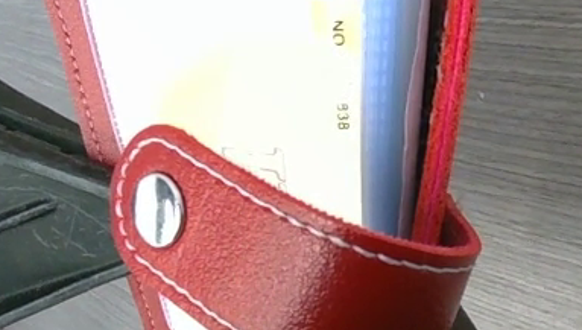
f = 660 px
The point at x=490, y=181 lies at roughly 244 mm from the camera.
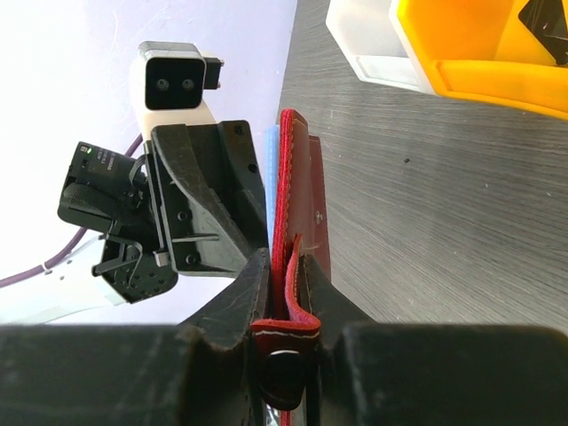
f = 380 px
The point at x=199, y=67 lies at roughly 270 mm from the camera.
